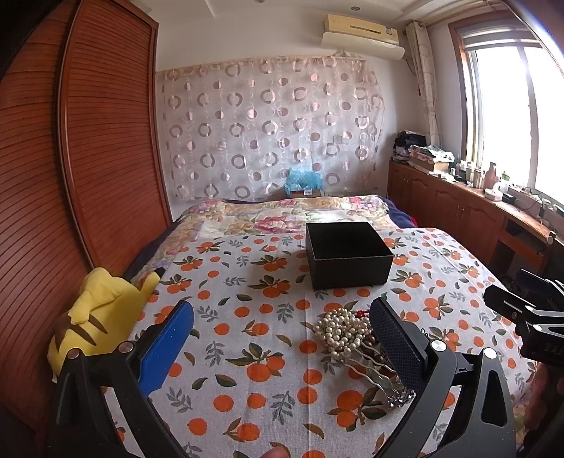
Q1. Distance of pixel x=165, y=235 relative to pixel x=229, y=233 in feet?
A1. The distance separating pixel x=229, y=233 and pixel x=165, y=235 is roughly 1.2 feet.

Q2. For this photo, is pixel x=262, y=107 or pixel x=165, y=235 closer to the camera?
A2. When pixel x=262, y=107 and pixel x=165, y=235 are compared by distance to the camera, the closer is pixel x=165, y=235.

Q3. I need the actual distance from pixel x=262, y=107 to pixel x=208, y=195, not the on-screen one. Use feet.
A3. Measured point to point, pixel x=262, y=107 and pixel x=208, y=195 are 3.4 feet apart.

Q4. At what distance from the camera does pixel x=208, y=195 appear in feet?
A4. The range from the camera to pixel x=208, y=195 is 7.1 feet.

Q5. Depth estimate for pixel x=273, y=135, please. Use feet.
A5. In camera coordinates, pixel x=273, y=135 has a depth of 6.3 feet.

